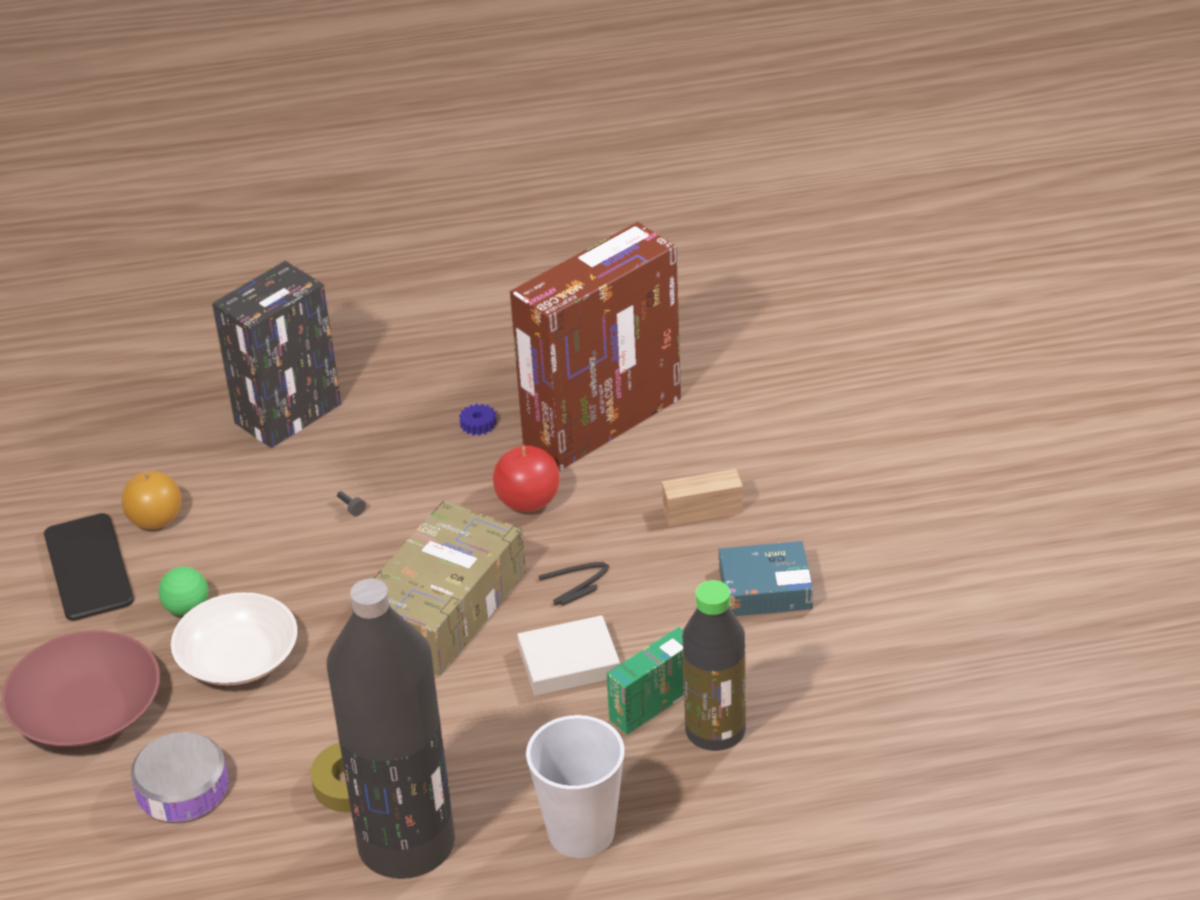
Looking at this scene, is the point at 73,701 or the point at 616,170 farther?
the point at 616,170

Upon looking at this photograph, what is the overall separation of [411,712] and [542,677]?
11.63 inches

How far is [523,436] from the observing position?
2562 millimetres

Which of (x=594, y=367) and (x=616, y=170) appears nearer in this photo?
(x=594, y=367)

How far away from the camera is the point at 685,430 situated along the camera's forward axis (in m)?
2.58

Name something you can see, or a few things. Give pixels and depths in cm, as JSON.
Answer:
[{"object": "box", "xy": [567, 655], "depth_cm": 230.3}, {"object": "gear", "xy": [477, 419], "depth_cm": 258.6}]

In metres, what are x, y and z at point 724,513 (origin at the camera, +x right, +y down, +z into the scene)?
(0.127, 0.065, 2.470)

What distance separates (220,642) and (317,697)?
0.12 m

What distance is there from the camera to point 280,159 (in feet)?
9.86

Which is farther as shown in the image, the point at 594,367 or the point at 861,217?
the point at 861,217

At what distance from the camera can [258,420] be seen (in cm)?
257.2

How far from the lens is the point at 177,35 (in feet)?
10.63

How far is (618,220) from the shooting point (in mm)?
2874

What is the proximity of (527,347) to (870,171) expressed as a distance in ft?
2.15

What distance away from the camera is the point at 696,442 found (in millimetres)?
2562

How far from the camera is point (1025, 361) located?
2.64 meters

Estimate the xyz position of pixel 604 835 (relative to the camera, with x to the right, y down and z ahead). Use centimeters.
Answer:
(0.4, 34.0, 213.1)

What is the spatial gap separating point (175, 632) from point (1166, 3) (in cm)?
162.9
